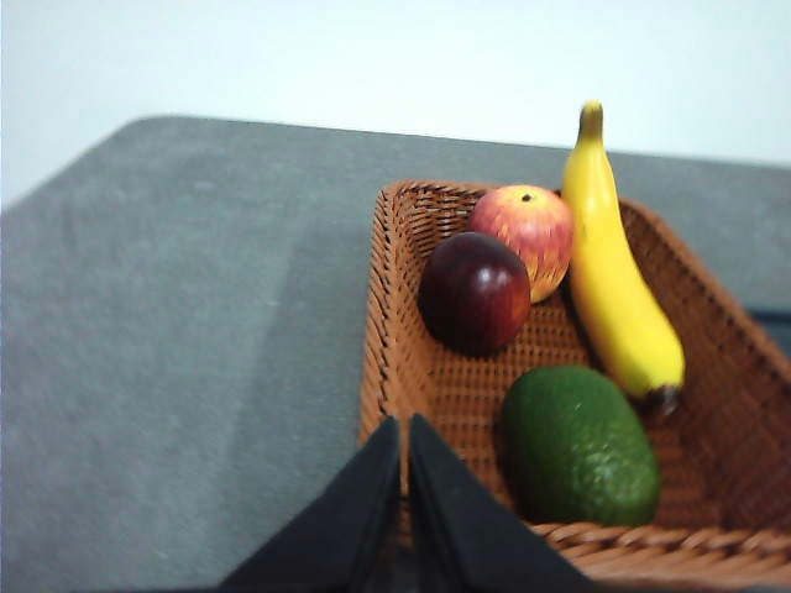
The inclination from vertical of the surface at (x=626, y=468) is 66 degrees.
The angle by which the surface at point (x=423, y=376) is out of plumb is 30 degrees.
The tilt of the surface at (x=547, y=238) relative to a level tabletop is 60 degrees.
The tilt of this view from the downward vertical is 58 degrees.
